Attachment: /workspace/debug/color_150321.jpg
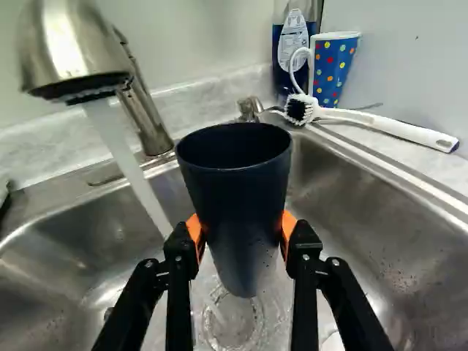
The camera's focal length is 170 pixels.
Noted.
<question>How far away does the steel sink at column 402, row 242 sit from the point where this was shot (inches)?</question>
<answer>9.9</answer>
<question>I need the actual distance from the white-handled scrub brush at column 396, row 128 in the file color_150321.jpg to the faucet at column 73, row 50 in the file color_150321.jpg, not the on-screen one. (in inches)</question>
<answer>16.5</answer>
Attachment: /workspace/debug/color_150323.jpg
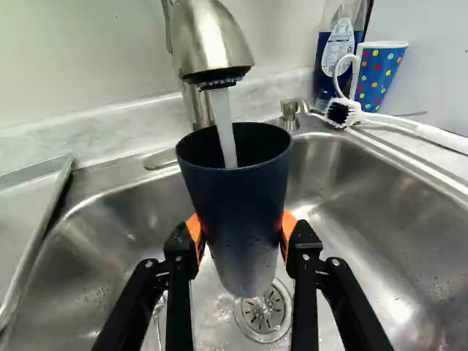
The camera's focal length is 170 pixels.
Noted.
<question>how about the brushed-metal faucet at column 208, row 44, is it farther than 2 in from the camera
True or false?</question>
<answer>true</answer>
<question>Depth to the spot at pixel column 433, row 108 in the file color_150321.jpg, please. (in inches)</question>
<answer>10.7</answer>
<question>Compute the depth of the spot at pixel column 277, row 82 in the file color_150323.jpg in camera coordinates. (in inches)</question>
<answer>16.9</answer>
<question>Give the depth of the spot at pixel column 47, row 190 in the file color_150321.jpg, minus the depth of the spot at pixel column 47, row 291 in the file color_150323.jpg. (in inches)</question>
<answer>3.0</answer>
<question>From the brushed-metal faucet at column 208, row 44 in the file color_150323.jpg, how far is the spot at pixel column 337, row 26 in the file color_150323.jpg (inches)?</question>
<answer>16.4</answer>
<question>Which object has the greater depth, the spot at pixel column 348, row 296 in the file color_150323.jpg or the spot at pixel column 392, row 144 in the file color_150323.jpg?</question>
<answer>spot at pixel column 392, row 144 in the file color_150323.jpg</answer>
